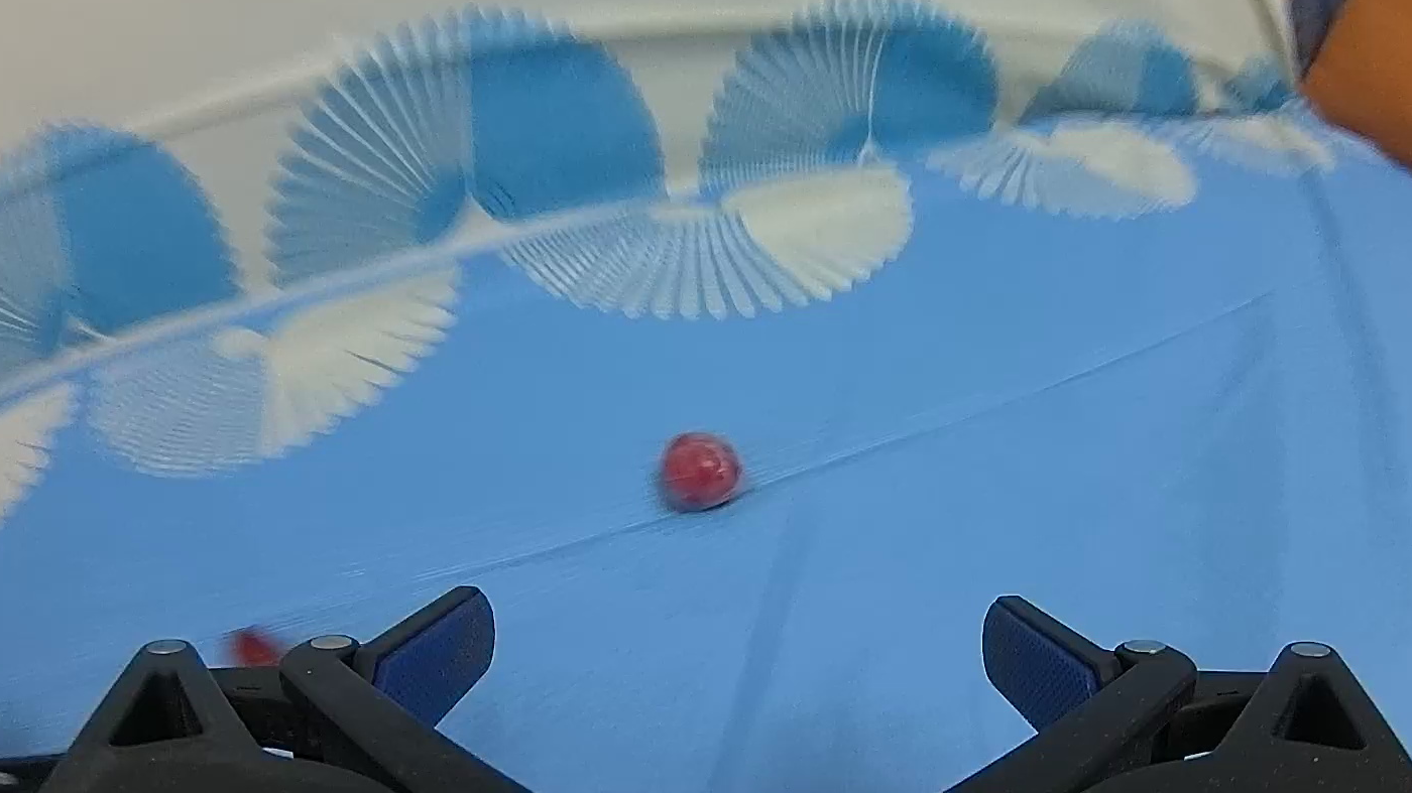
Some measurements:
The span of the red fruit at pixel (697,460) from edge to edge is 3.2cm.
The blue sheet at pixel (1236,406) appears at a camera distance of 32.6cm.
